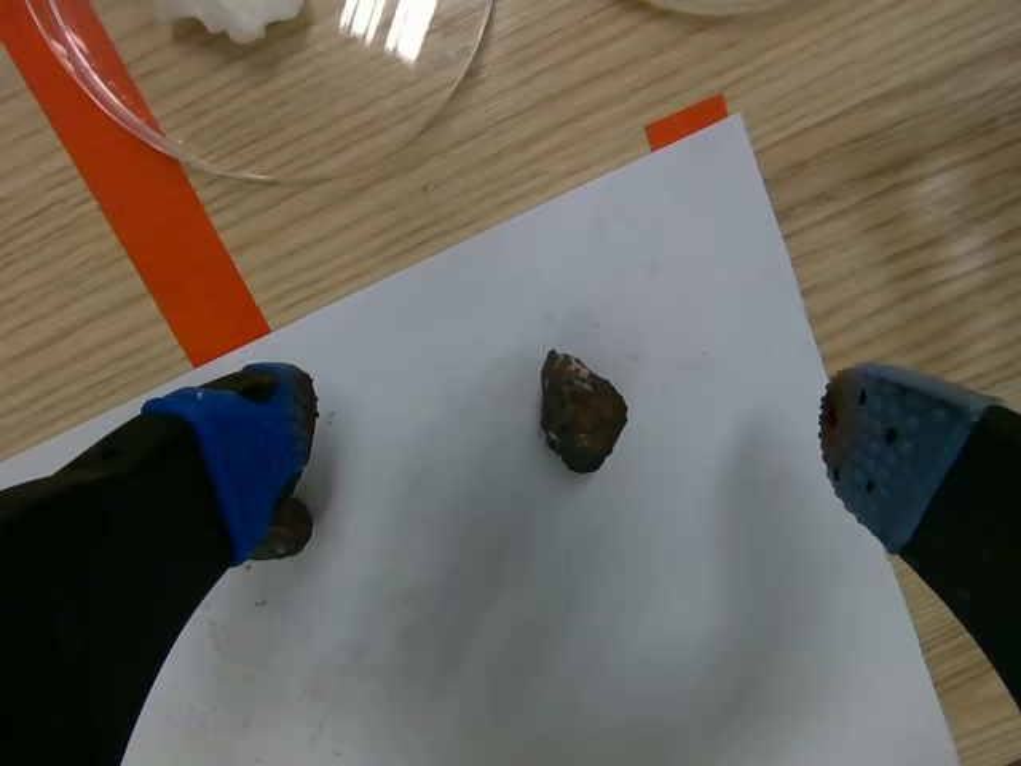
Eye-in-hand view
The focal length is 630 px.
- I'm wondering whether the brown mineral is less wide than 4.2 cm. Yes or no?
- yes
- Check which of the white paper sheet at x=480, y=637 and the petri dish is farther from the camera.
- the white paper sheet
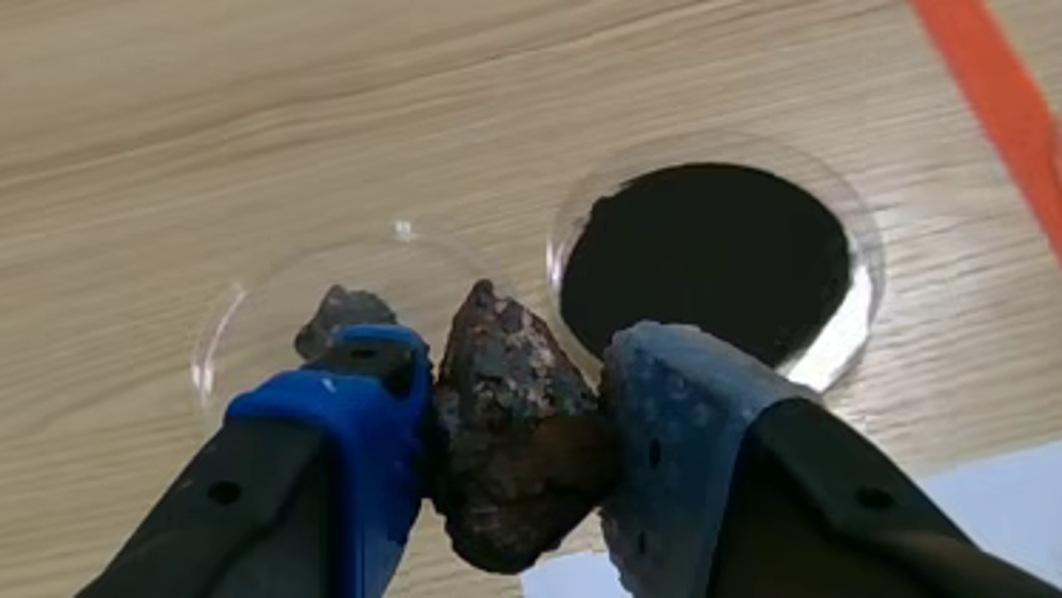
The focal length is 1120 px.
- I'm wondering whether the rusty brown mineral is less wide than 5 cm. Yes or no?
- yes
